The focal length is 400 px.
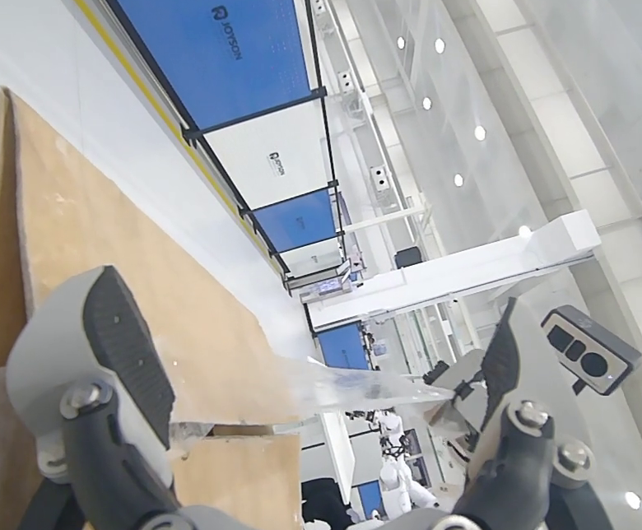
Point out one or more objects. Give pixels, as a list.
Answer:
- lifted tape [350,386]

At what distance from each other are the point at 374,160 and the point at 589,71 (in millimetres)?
4555

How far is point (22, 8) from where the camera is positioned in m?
1.376

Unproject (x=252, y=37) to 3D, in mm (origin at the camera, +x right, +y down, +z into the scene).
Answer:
(-422, -1395, 2430)

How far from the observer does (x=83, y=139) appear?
159.2 cm

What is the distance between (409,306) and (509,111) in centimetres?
478.8

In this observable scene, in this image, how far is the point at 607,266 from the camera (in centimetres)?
704.3

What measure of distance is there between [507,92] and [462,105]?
982 mm

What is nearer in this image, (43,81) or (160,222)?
(43,81)

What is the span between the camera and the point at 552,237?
7.418 metres

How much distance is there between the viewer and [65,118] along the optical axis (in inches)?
58.79

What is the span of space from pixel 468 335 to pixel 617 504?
4.493 meters

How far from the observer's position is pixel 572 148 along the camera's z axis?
298.17 inches

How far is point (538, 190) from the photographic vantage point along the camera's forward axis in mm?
8465

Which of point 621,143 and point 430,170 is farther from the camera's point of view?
point 430,170

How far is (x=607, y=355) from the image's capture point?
0.281 metres

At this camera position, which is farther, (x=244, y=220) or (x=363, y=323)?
(x=363, y=323)

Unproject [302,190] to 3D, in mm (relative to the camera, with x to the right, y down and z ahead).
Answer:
(-188, -776, 4148)
